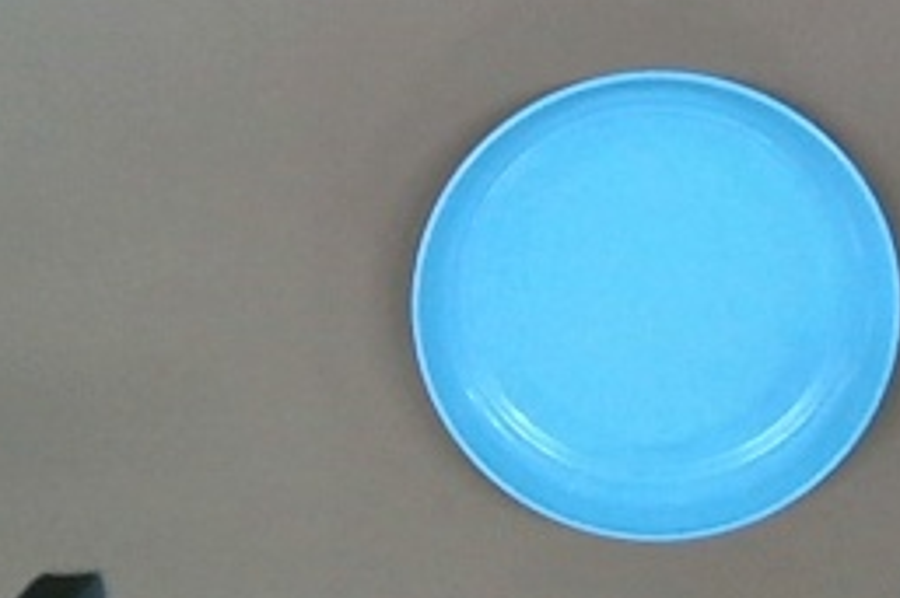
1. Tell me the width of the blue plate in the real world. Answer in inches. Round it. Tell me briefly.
I'd say 8 in.
